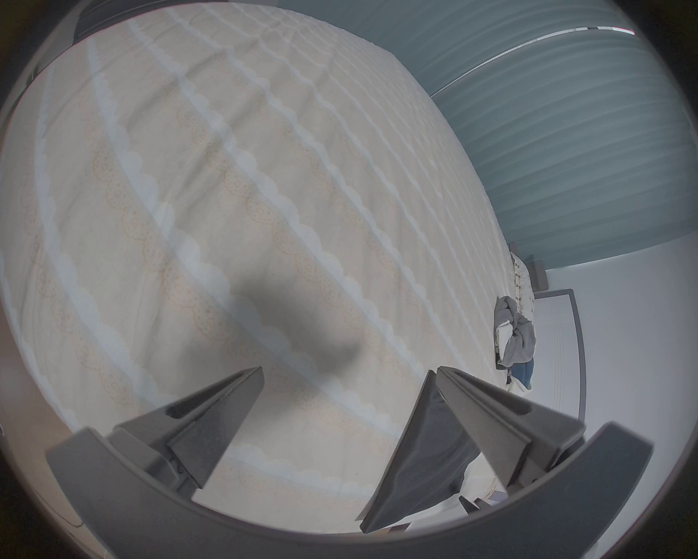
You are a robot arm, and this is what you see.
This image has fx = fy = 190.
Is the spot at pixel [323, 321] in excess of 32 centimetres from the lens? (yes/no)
No.
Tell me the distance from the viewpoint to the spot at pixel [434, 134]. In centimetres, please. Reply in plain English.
Relative to the camera, the spot at pixel [434, 134] sits at a depth of 47.1 centimetres.
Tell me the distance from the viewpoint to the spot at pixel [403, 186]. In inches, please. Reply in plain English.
The distance from the camera to the spot at pixel [403, 186] is 10.2 inches.
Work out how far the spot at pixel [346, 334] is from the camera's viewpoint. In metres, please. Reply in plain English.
In this image, the depth of the spot at pixel [346, 334] is roughly 0.158 metres.
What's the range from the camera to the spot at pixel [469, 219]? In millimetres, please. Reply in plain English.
In camera coordinates, the spot at pixel [469, 219] has a depth of 470 millimetres.
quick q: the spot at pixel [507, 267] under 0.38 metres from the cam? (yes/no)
No.
